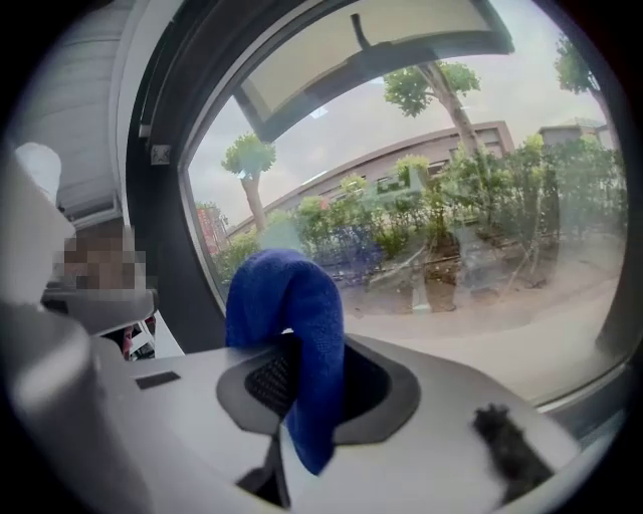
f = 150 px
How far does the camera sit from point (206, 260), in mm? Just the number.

287

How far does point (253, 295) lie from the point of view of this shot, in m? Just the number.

0.082

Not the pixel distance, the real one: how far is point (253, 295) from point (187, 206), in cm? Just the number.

33.9

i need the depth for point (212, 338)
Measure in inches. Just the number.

10.9

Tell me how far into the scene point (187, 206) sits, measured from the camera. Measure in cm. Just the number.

25.6

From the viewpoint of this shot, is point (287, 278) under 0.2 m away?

Yes

